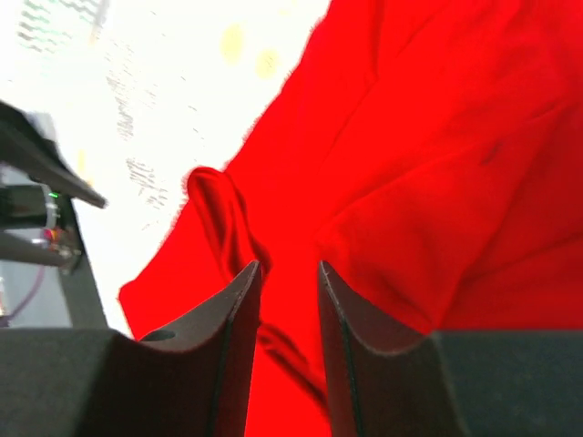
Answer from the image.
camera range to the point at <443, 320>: 0.16 m
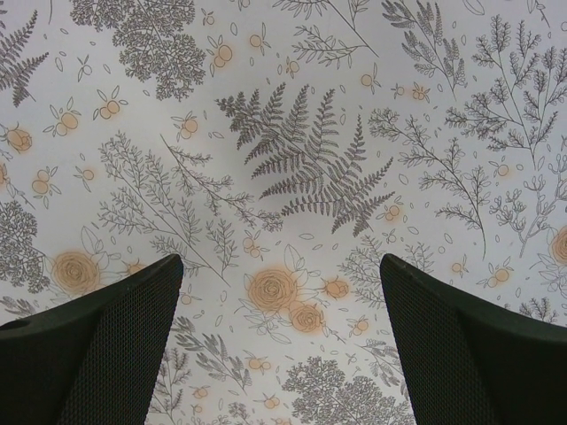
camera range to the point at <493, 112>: 0.27 m
